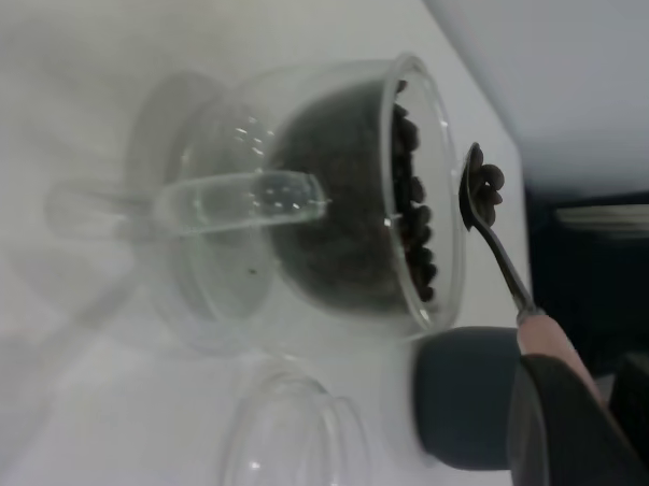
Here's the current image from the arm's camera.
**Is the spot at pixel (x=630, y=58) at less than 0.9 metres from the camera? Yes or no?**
Yes

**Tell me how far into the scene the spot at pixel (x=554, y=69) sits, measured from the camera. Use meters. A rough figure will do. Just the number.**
0.72

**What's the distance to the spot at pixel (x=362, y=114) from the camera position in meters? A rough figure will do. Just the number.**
0.19

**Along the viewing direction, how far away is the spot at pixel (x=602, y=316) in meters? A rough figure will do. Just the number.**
1.13

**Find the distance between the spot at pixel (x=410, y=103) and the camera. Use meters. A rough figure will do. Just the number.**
0.23

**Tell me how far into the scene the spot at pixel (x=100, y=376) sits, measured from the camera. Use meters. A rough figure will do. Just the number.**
0.18

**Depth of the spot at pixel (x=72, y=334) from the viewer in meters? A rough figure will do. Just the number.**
0.18

